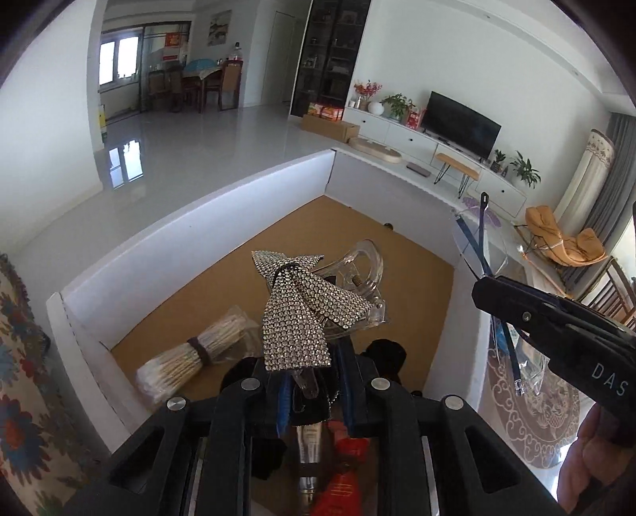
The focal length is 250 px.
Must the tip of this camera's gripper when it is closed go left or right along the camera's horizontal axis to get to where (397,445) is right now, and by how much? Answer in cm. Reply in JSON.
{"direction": "right", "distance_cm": 2.4}

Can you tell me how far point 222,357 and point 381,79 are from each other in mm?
3267

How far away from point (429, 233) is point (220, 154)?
81.37 inches

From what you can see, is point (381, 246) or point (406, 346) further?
point (381, 246)

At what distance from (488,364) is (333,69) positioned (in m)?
3.393

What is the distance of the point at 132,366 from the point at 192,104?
455.2cm

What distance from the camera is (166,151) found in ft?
6.111

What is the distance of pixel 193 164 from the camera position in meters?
1.695

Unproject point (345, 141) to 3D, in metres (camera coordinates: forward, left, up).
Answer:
(2.467, -0.386, 1.534)

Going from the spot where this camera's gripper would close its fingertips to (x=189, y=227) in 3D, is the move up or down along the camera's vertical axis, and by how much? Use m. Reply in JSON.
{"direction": "up", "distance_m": 0.085}

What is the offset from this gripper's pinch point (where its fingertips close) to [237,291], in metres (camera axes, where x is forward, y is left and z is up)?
(0.149, 0.087, 0.016)

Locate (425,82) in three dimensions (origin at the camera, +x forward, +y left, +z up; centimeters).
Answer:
(190.9, -131.0, 220.8)

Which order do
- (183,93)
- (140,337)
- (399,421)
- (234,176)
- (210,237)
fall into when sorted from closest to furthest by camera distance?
1. (399,421)
2. (140,337)
3. (210,237)
4. (234,176)
5. (183,93)

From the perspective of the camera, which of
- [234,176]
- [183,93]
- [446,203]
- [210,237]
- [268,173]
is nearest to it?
[210,237]

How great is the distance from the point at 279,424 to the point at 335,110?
3.060 m

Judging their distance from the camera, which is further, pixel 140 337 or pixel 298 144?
pixel 298 144

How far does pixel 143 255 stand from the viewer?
0.193 m

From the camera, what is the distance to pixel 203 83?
2.687 meters

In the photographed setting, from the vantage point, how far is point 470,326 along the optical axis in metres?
0.201

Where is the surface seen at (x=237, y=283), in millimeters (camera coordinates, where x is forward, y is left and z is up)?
(287, 90, -9)

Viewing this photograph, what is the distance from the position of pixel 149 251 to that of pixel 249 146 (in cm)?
229.5

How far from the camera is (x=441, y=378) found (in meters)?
0.201

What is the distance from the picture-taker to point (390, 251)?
382mm

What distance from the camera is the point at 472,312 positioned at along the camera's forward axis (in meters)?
0.216

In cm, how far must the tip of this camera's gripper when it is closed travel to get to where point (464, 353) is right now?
15.2

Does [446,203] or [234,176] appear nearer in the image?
[446,203]

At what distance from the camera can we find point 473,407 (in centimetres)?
12.5
